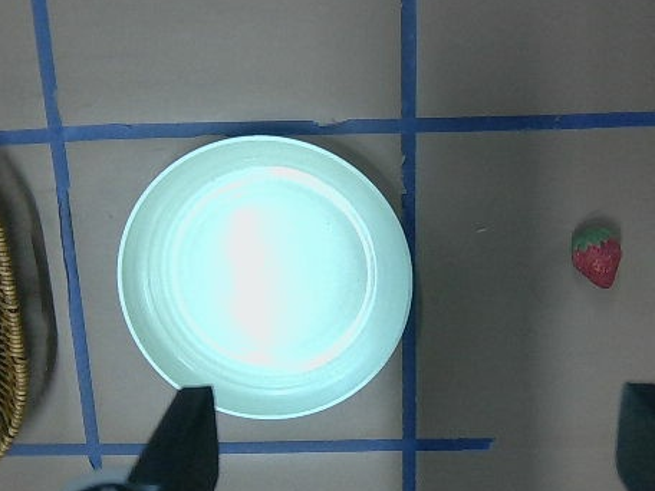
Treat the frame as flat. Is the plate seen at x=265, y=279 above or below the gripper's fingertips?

above

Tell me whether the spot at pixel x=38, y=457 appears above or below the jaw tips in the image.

below

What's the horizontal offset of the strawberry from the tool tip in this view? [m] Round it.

0.13 right

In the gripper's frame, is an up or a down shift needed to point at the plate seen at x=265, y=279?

down

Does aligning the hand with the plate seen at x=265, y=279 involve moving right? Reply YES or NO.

NO

